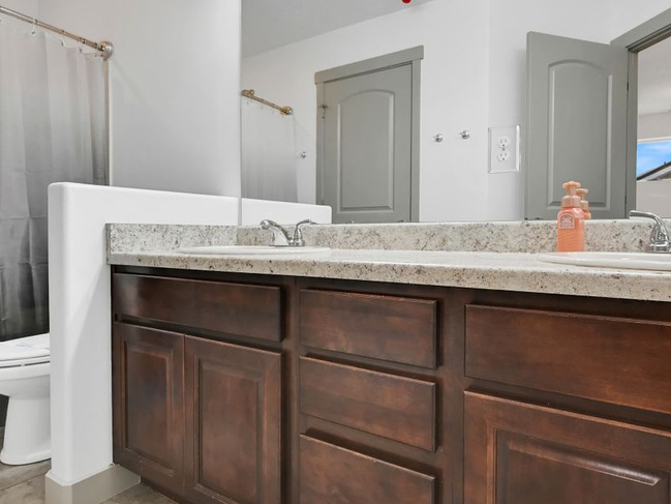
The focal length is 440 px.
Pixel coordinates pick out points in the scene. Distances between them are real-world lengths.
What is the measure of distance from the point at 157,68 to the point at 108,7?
1.93ft

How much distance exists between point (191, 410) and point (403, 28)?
137 centimetres

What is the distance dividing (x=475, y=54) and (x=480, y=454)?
113cm

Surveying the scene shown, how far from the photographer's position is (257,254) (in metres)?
1.30

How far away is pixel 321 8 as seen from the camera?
5.47 ft

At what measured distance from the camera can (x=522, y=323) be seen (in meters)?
0.75

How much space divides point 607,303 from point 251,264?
76cm

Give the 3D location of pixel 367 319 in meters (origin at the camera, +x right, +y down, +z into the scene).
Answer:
(0.07, 0.14, 0.93)

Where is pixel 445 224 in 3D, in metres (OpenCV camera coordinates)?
(0.35, -0.09, 1.38)

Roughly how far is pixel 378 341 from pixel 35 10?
3.29m

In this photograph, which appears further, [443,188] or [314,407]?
[443,188]

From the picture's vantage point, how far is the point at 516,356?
76 centimetres

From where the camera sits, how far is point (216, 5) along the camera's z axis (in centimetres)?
195

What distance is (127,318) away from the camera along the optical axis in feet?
4.96

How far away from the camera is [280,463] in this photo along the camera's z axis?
1088 mm

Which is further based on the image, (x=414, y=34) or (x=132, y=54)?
(x=132, y=54)

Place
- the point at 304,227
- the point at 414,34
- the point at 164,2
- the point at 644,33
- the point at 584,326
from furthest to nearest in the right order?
the point at 164,2, the point at 304,227, the point at 414,34, the point at 644,33, the point at 584,326

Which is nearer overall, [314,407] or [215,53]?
[314,407]

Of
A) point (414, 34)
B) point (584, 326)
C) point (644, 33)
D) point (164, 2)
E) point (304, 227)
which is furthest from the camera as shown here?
point (164, 2)

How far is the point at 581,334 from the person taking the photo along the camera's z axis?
698 millimetres

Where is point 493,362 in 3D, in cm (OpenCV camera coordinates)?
(28, 19, 78)

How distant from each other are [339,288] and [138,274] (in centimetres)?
80

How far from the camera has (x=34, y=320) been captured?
7.39 feet
